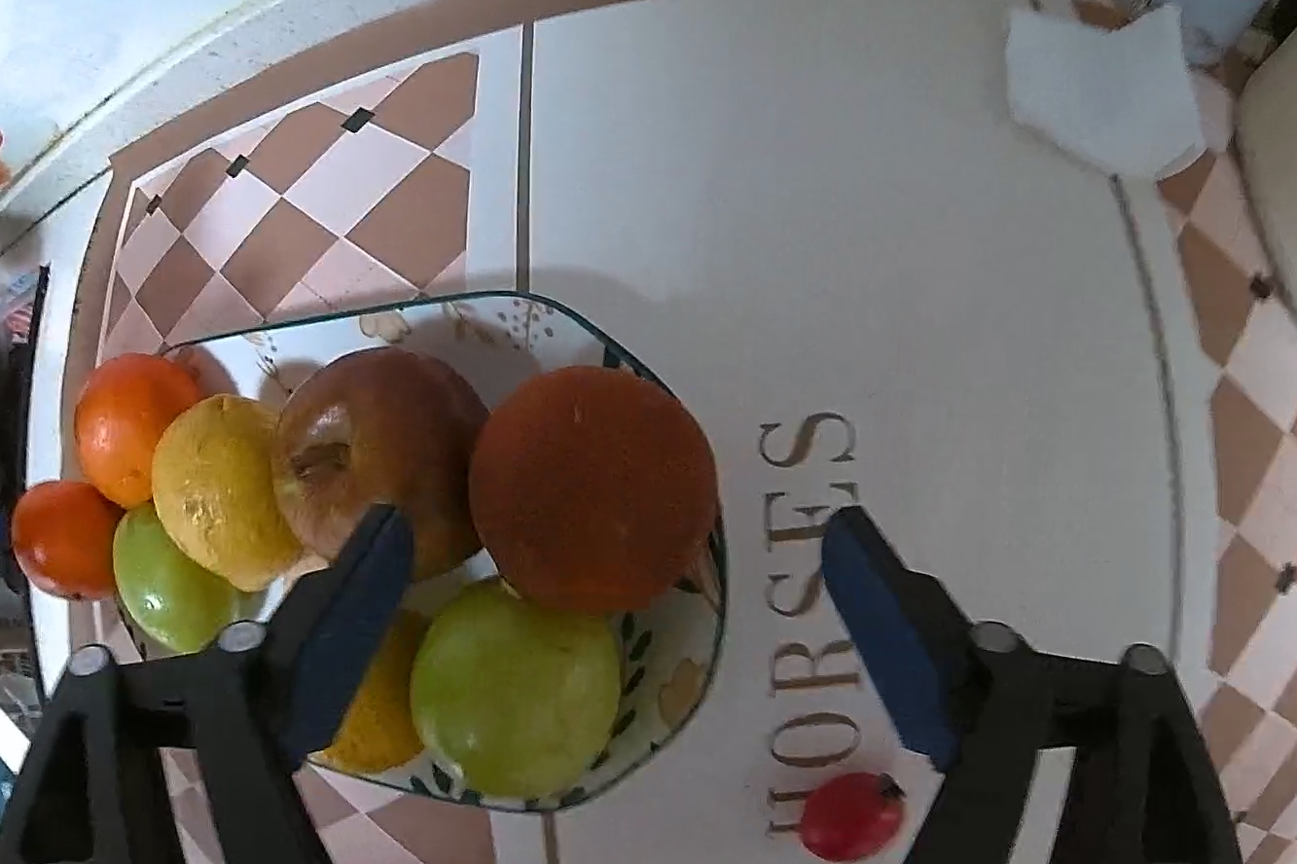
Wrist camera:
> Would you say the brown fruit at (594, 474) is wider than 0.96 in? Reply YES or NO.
YES
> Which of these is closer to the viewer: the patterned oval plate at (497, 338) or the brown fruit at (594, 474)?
Between the brown fruit at (594, 474) and the patterned oval plate at (497, 338), the nearer to the camera turns out to be the brown fruit.
